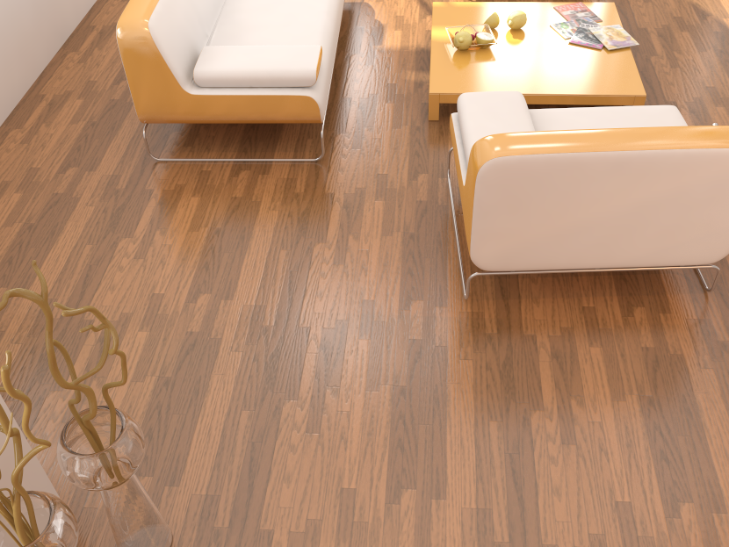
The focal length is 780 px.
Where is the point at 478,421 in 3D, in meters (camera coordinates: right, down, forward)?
(0.36, 0.47, 2.46)

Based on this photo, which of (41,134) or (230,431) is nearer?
(230,431)

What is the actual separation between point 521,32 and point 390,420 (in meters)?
2.47

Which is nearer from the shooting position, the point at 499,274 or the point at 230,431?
the point at 230,431

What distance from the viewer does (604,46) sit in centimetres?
394

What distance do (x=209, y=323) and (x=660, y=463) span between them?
1.59m

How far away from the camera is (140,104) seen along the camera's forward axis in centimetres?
340

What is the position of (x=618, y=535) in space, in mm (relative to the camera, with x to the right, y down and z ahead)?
(713, 734, 2161)

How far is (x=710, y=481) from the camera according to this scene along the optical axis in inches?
89.5

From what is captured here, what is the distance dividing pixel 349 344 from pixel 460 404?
458mm

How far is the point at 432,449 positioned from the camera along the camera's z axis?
7.86 ft

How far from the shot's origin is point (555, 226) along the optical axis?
2587 millimetres

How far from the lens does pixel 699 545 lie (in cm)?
213

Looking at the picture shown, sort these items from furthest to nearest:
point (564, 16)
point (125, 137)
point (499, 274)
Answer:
1. point (564, 16)
2. point (125, 137)
3. point (499, 274)

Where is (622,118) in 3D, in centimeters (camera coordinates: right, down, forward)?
(102, -61, 308)

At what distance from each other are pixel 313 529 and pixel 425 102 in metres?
2.37

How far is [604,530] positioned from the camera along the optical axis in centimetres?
217

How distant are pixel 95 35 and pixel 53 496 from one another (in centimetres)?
354

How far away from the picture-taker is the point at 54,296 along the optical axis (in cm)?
297

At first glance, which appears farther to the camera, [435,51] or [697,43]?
[697,43]

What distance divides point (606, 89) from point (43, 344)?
2675 millimetres

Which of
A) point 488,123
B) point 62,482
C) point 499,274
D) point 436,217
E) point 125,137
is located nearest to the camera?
point 62,482

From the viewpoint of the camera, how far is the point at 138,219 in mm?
3298
